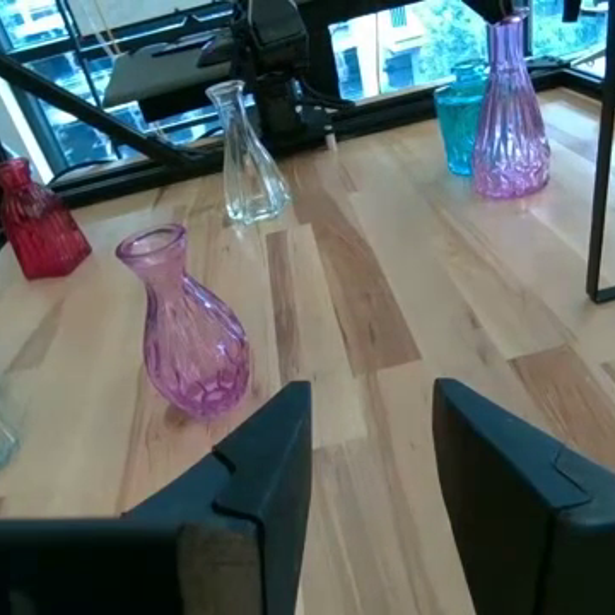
**Should the TCP slide left or right to align with the pink bottle-like vase near x=195, y=335? Answer in a sentence.**
I'd say left.

**Please tell me the depth of the pink bottle-like vase near x=195, y=335 as seen from the camera. I need it in inches. Tell me briefly.**
Roughly 12.0 inches.

